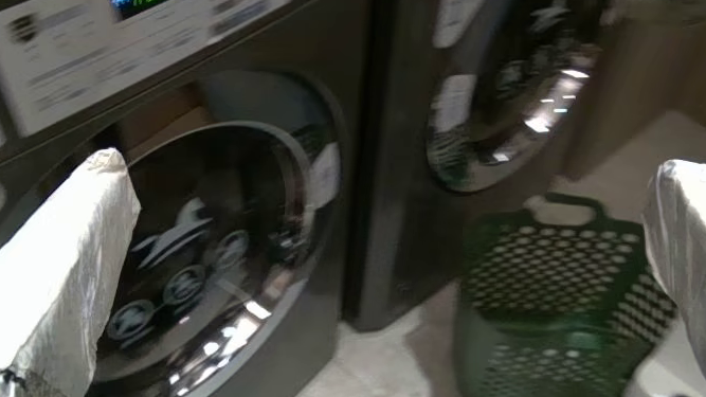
Query: What's the distance from my viewpoint to the surface at (476, 142)?
Result: About 1.20 meters
Query: At what distance from the camera does the surface at (455, 228) appear?
Result: About 1.36 meters
Query: How far is the surface at (384, 287) from where the picture was taken?
Result: About 1.33 meters
Query: Estimate the distance that separates the surface at (476, 142) and the surface at (329, 367).
Result: About 0.56 meters
